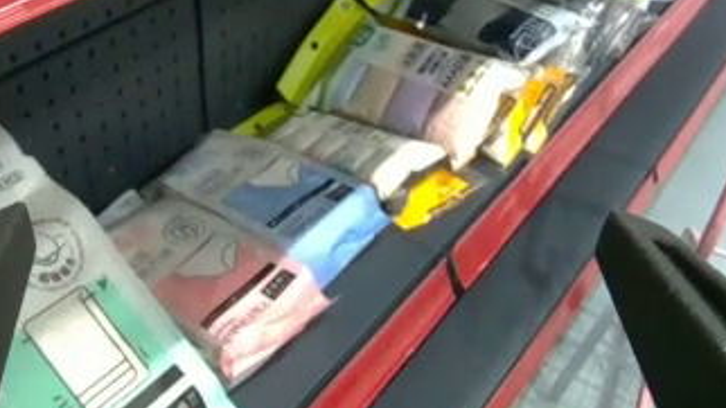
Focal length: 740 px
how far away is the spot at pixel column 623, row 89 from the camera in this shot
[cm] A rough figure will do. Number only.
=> 98
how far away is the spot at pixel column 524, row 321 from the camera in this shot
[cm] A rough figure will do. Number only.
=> 116
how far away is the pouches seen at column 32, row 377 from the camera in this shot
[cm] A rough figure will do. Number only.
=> 43
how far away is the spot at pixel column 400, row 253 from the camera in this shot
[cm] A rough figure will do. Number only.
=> 67
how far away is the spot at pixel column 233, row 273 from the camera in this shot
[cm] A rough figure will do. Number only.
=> 58
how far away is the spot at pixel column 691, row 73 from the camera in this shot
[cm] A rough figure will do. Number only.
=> 170
